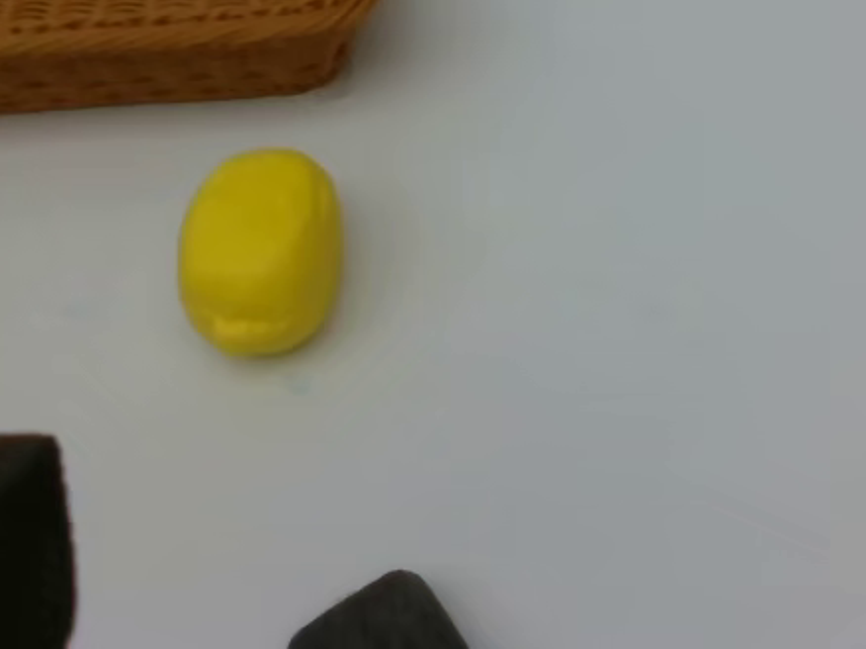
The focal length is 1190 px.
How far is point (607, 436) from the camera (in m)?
0.422
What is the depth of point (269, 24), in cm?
49.5
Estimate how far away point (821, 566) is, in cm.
38.6
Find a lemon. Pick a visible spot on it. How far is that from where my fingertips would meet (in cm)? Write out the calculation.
Where the fingertips would meet: at (493, 488), depth ≈ 12.0 cm
Lemon: at (263, 252), depth ≈ 41.9 cm
Ahead = object depth - fingertip depth = 41.9 - 12.0 = 29.9 cm
Right of the fingertips ≈ -6.9 cm
Down from the fingertips ≈ -0.6 cm
Total distance = sqrt(ahead^2 + right^2 + down^2) = sqrt(29.9^2 + (-6.9)^2 + (-0.6)^2) = 30.7 cm
